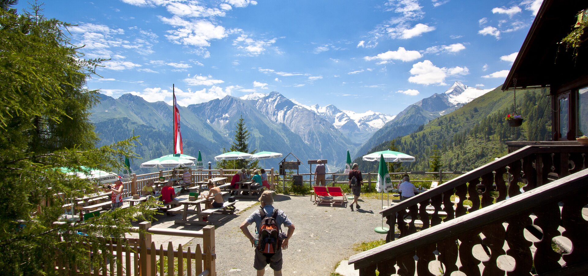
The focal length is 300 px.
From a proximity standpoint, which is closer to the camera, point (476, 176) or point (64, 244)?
point (64, 244)

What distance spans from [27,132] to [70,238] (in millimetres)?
1581

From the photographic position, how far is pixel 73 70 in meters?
2.79

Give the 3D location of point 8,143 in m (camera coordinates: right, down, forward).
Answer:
(-2.29, 0.05, 2.38)

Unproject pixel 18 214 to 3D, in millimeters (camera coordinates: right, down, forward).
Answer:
(-2235, 617, 2414)

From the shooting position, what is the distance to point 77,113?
1204 centimetres

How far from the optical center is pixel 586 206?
4988 mm

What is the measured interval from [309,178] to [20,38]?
16396mm

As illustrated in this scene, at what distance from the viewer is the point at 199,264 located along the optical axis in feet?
14.7

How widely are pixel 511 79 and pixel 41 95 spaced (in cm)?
1069

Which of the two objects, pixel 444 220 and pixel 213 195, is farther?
pixel 213 195

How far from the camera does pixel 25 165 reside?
92.9 inches

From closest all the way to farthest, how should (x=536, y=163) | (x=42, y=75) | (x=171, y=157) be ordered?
(x=42, y=75)
(x=536, y=163)
(x=171, y=157)

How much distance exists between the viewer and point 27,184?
237cm

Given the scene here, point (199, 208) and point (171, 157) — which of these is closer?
point (199, 208)

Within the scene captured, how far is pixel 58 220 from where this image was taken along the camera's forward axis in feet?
8.78

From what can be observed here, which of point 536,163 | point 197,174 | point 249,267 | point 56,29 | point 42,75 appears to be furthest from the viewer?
point 197,174

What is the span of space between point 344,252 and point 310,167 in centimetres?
1131

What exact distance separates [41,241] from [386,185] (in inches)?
351

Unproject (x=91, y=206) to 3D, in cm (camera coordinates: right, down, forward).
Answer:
(-678, 230, 998)

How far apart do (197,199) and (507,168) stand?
9175 millimetres

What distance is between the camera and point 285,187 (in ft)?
59.4

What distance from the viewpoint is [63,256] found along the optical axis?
2.42m
